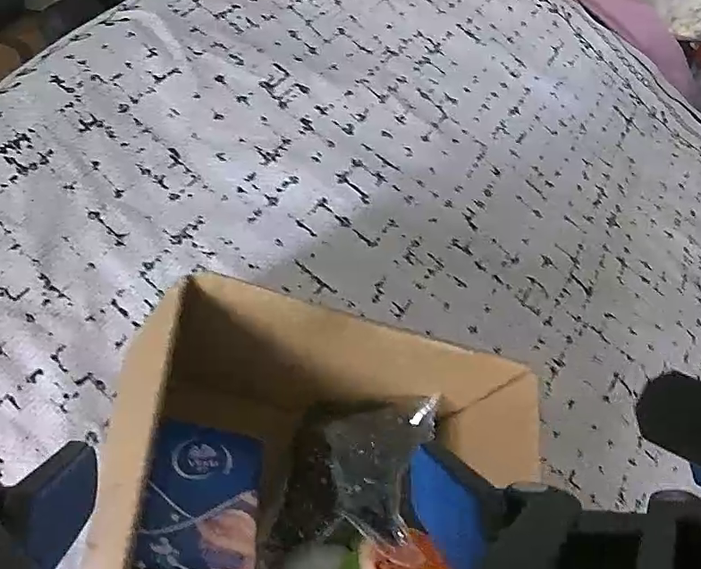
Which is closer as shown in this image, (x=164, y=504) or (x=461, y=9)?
(x=164, y=504)

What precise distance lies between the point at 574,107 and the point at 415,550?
0.452m

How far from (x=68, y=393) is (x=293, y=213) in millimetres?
167

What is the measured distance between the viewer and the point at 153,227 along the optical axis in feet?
1.113

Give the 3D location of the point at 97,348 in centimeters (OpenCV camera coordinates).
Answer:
(-11.8, 3.0, 29.6)

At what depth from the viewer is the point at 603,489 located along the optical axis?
376 millimetres

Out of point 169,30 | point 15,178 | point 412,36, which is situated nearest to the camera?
point 15,178

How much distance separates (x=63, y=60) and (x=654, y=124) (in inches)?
22.27

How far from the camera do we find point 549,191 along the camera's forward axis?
0.497 meters

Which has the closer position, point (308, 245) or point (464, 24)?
point (308, 245)

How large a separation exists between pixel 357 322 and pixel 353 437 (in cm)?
6.2

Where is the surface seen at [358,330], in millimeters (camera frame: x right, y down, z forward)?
(3, 18, 253)

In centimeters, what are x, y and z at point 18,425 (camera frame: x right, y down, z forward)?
(-14.5, 6.3, 26.2)

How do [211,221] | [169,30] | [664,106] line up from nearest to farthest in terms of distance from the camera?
[211,221]
[169,30]
[664,106]

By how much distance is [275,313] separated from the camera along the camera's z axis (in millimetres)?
248

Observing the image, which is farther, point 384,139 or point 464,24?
point 464,24

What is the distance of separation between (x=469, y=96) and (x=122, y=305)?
330 millimetres

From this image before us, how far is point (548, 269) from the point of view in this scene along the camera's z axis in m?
0.444

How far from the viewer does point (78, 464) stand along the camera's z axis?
0.116 metres

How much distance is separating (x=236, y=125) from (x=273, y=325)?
0.184 metres

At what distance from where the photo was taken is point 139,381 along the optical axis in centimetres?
23.2

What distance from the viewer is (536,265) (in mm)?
439

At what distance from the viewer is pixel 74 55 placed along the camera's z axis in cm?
35.5
